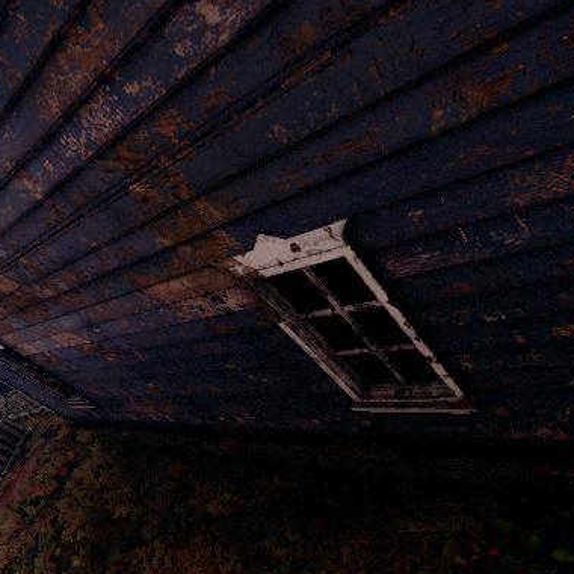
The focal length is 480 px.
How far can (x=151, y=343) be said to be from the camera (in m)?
4.57

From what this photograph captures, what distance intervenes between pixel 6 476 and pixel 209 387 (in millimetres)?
10664

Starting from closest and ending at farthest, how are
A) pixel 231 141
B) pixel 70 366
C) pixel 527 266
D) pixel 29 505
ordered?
pixel 527 266 → pixel 231 141 → pixel 70 366 → pixel 29 505

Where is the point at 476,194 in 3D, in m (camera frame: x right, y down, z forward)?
(0.77, -0.36, 1.95)

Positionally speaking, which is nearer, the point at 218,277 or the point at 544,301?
the point at 544,301

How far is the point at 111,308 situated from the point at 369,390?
2356mm

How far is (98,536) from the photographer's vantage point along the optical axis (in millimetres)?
8367

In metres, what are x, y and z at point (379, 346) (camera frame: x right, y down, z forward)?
(0.63, 0.41, 3.18)

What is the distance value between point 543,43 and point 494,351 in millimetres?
1640

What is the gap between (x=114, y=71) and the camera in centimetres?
229

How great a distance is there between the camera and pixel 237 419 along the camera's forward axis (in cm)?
535

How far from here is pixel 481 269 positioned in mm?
2236

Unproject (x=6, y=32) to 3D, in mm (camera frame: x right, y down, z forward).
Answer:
(-1243, -1118, 2382)

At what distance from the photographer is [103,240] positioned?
3444 millimetres

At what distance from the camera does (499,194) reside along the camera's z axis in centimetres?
190

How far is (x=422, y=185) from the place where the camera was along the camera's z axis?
6.62 feet

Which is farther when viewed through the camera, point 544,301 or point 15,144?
point 15,144

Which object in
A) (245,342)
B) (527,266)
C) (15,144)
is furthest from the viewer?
(245,342)

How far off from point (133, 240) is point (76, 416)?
667cm

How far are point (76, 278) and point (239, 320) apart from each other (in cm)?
152

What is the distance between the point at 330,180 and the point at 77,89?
1272 millimetres

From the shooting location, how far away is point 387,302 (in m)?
2.63

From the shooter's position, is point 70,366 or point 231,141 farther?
point 70,366
